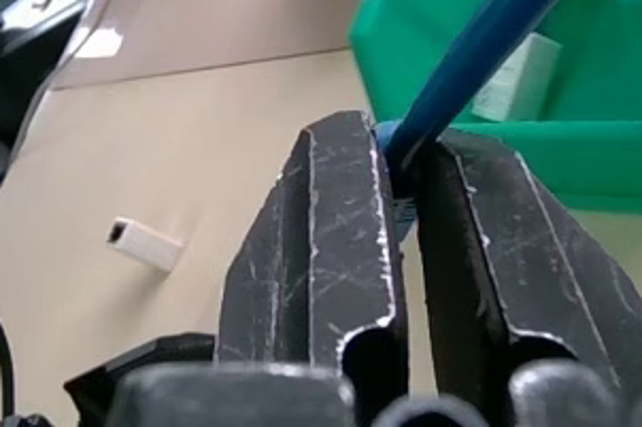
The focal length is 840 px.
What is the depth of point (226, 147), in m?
0.47
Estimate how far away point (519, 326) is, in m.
0.07
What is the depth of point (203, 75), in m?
0.53
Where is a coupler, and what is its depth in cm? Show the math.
Pixel: (143, 241)
Opposite edges: (112, 227), (177, 258)
Apparent size = √((177 - 112)² + (258 - 227)²) = 72 px
Actual size ≈ 3.8 cm
Depth = focal length · actual size / apparent size = 840 · 3.8 / 72 = 44.3 cm
